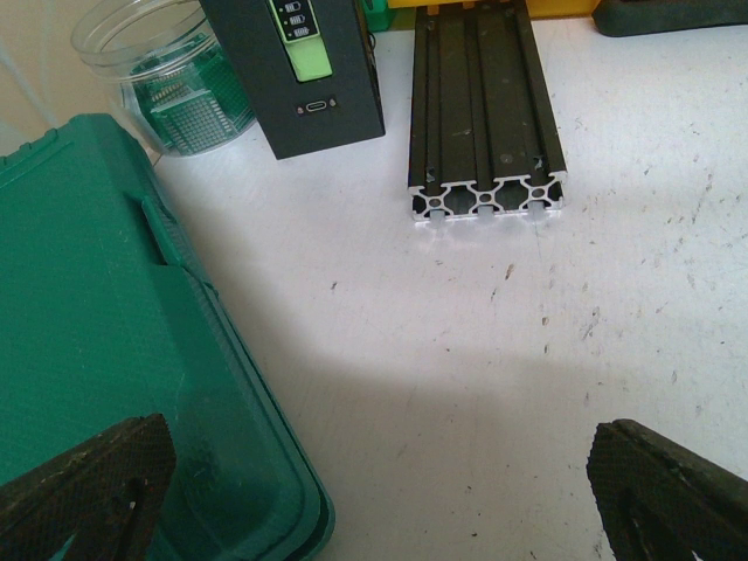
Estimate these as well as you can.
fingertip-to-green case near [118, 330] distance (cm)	8.6
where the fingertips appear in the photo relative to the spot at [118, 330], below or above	below
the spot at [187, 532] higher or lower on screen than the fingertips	lower
